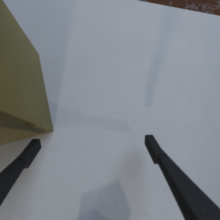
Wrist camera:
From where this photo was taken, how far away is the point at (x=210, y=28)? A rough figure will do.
0.18 m.
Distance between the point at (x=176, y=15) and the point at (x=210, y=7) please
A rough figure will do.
1.47 m.
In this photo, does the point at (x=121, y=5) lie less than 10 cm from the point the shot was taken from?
No.
